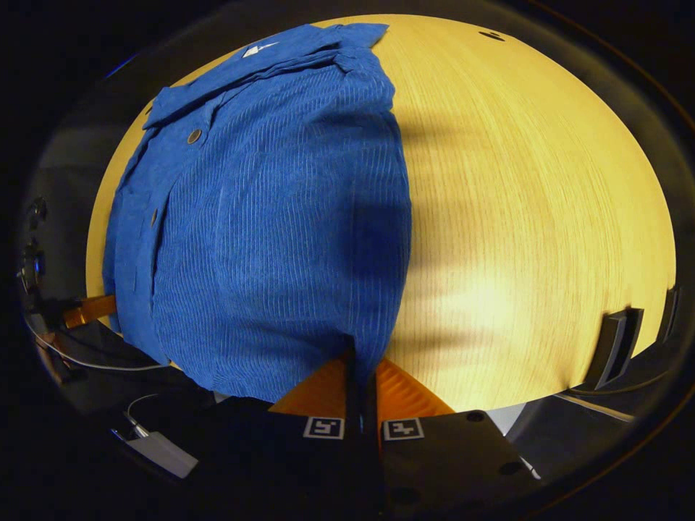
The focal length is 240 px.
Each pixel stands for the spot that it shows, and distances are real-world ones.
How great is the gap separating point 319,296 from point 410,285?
5.3cm

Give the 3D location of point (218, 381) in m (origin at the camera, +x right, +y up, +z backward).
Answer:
(-0.106, -0.110, -0.143)

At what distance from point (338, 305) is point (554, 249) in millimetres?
145

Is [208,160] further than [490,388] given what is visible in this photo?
Yes

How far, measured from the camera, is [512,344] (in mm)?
109

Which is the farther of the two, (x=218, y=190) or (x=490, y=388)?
(x=218, y=190)

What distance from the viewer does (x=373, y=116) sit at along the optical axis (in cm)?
13.3

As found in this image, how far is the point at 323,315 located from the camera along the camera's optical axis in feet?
0.418

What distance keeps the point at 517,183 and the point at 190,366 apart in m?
0.300

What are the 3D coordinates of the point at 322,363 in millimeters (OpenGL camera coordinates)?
(-16, -70, -127)

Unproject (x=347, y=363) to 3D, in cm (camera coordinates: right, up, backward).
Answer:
(0.0, -6.7, -12.1)

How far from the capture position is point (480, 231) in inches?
4.76

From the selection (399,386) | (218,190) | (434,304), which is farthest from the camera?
(218,190)

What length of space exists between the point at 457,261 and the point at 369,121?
121 mm

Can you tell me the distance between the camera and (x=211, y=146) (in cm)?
14.8

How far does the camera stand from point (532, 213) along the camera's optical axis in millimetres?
112

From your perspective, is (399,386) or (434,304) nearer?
(399,386)

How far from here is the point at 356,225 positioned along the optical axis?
0.128 meters

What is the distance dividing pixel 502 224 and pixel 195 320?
0.228m

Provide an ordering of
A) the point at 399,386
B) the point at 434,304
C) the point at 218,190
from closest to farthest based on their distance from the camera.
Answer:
the point at 399,386, the point at 434,304, the point at 218,190

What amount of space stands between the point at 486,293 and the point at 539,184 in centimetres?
9.6

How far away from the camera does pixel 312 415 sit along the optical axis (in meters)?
0.073

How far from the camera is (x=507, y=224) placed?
0.117 metres
